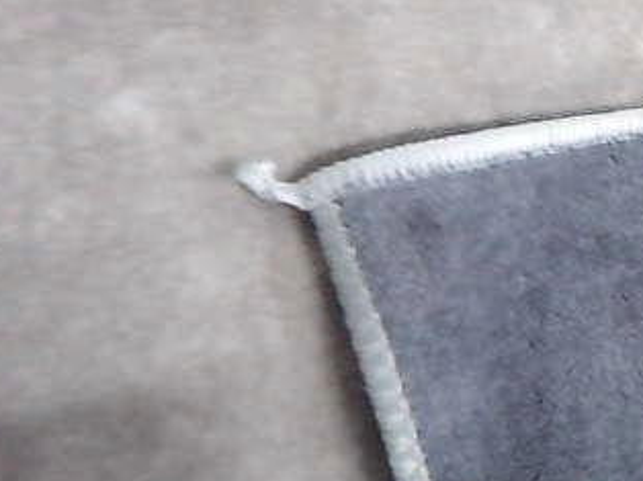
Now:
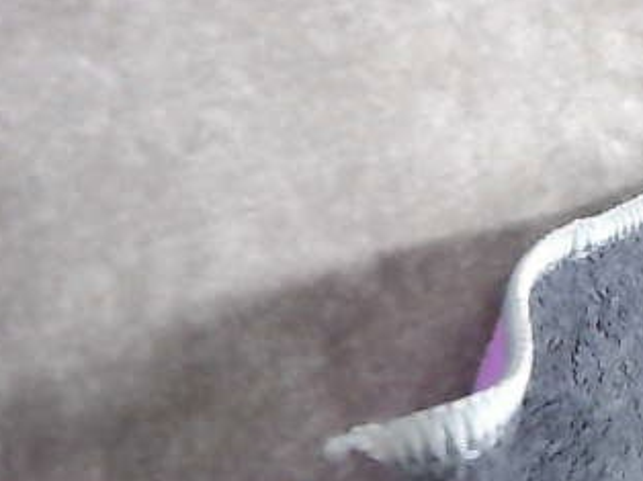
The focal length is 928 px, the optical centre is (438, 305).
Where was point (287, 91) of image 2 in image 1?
out of view
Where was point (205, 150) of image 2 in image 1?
[376, 15]
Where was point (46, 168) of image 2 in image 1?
[275, 9]
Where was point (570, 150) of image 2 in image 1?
[642, 62]
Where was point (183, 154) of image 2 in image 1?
[362, 15]
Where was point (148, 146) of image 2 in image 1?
[339, 6]
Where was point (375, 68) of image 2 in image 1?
out of view
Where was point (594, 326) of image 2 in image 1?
out of view
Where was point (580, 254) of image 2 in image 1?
out of view
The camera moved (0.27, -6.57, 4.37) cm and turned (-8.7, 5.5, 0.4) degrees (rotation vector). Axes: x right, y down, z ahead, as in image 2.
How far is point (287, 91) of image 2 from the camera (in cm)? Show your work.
Same point in image 1: out of view, so can't triangulate
Depth by eye ≈ 14.4 cm
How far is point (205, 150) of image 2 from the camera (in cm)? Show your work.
Same point in image 1: (376, 15)
Lens distortion: small
Corrected for the turn = (376, 15) rotated by (8.7, -5.5, -0.4) degrees = (276, -153)
Parallax in y = -153 - 150 = -303 px
Pixels from centre = -153 - 305 = -458 px
Depth = (focal length × move down - pixels from centre × move ahead) / parallax = (928 × (-6.57) - (-458) × 4.37) / (-303) = (-6096.96 - (-2001.46)) / (-303) = -4095.5 / (-303) = 13.5 cm
